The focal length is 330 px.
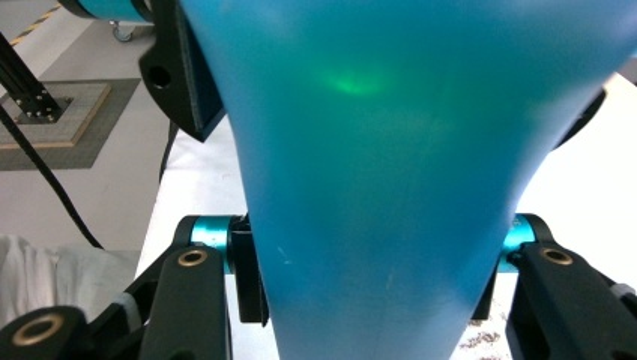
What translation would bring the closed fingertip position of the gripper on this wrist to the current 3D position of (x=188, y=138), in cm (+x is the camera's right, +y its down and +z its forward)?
(-14.6, -5.0, 23.2)

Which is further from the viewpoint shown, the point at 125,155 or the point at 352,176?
the point at 125,155

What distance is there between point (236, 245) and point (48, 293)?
356mm

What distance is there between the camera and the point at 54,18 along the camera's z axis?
210.4cm

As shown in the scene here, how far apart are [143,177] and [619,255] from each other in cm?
128.0

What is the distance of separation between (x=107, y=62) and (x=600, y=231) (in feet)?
6.978

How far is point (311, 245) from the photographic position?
0.059 m

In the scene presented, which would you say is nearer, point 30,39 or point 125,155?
point 125,155

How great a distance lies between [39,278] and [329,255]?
0.400 m

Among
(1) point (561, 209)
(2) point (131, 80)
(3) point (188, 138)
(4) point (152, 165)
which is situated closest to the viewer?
(1) point (561, 209)

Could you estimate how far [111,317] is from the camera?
6.3cm

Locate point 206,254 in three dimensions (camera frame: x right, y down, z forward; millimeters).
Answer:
(-24, 16, 71)

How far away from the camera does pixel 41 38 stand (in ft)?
6.281

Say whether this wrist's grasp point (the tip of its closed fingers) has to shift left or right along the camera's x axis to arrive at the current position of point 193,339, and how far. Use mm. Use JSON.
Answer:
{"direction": "left", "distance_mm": 28}

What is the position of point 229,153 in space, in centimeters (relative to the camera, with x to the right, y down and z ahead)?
(-9.0, -2.6, 33.1)

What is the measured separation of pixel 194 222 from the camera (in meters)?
0.088

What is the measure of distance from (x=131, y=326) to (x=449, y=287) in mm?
66

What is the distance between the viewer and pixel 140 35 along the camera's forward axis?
1.967 m

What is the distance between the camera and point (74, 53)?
181.6 centimetres

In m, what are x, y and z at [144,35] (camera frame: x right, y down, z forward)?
(-1.049, -0.877, 1.966)

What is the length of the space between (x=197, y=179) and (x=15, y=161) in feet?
4.761

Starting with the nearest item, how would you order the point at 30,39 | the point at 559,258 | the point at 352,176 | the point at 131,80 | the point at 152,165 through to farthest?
the point at 352,176
the point at 559,258
the point at 152,165
the point at 131,80
the point at 30,39

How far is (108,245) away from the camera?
0.997 meters

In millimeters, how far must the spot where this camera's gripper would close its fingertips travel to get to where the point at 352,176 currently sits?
64

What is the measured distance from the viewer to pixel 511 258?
80mm

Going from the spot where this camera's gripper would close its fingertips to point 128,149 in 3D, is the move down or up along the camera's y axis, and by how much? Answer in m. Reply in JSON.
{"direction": "up", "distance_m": 0.127}

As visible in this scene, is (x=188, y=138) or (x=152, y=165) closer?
(x=188, y=138)
